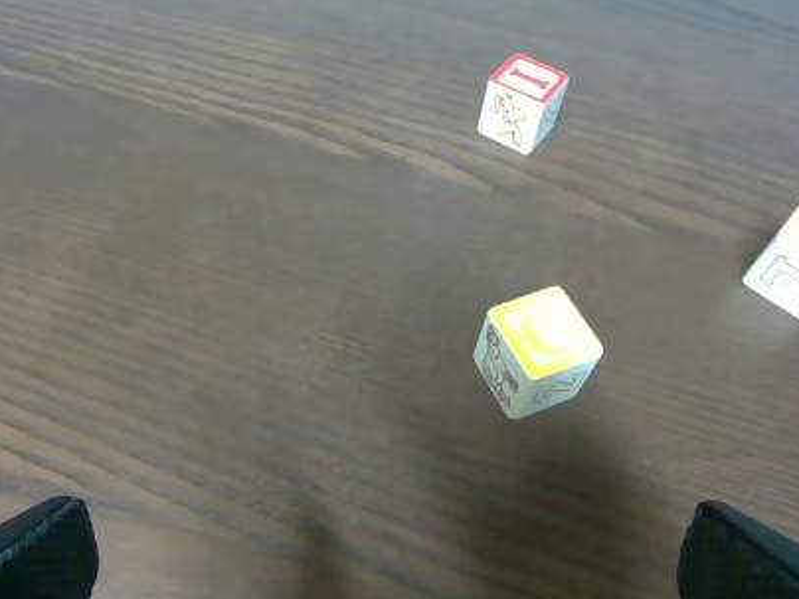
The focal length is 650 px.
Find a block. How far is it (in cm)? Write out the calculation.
Position in the image: (538, 348)
Opposite edges: (483, 376), (587, 324)
Size in pixels = sqrt((587 - 483)^2 + (376 - 324)^2) = 116 px
Physical size ≈ 4.0 cm
Distance = focal length * physical size / size in pixels = 650 * 4.0 / 116 = 22.4 cm
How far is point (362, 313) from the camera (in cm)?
25.0
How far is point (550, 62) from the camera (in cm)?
36.4
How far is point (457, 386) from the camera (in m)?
0.233
